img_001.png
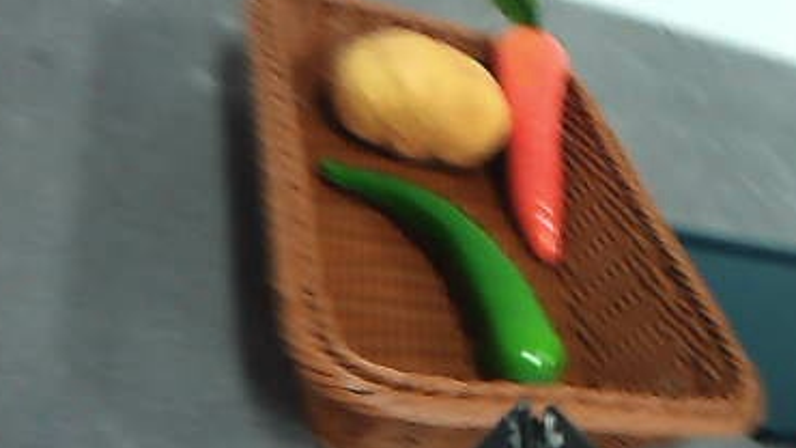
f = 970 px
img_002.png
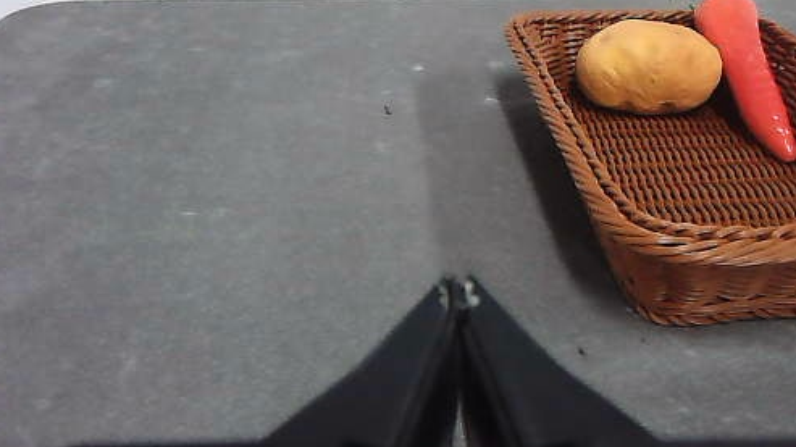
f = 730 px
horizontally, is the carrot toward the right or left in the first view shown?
Right
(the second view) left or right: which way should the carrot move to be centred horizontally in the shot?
Left
